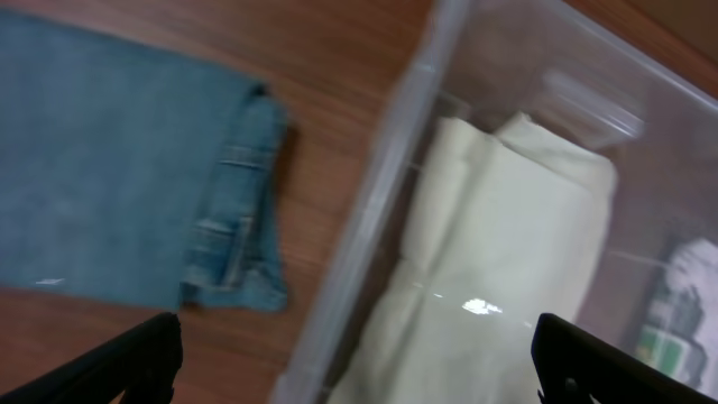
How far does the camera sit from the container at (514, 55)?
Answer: 24.3 centimeters.
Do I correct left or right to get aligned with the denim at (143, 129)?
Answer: Left.
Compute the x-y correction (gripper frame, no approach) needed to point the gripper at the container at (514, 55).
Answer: 10.4 centimeters right, 5.4 centimeters up.
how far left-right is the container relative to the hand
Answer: 10.4 centimeters right.
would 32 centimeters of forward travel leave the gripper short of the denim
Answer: No.
